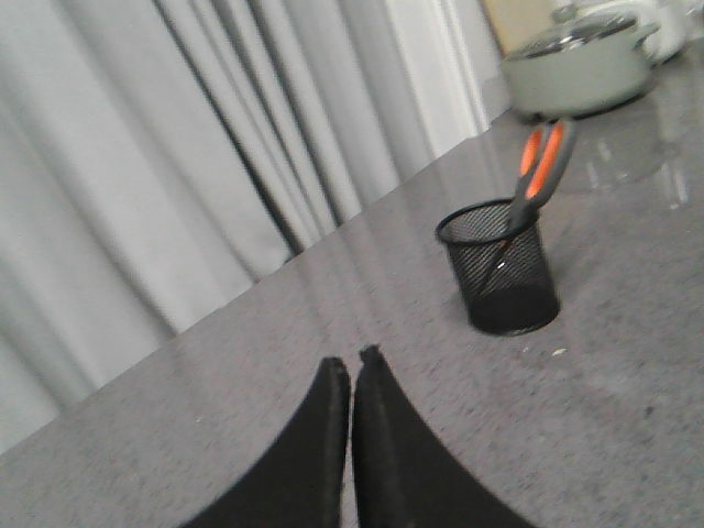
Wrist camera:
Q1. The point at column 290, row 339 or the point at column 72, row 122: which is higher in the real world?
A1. the point at column 72, row 122

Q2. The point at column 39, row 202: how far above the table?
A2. 21.5 centimeters

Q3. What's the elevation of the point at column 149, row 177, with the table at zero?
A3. 19.4 centimeters

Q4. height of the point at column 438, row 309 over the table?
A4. 0.0 centimeters

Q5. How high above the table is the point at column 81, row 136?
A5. 26.3 centimeters

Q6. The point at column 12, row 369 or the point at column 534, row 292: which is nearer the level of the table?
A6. the point at column 534, row 292

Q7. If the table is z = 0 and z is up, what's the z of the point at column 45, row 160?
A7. 25.1 centimeters

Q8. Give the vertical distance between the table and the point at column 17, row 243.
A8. 18.8 centimeters

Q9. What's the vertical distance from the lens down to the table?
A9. 27.6 centimeters

